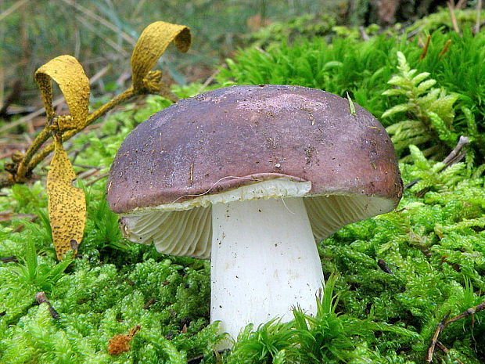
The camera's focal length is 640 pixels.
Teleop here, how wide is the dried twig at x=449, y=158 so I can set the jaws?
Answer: About 0.4cm, judging by the image.
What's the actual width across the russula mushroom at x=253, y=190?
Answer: Somewhere near 8.2cm.
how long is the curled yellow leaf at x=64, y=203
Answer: About 4.3cm, I think.
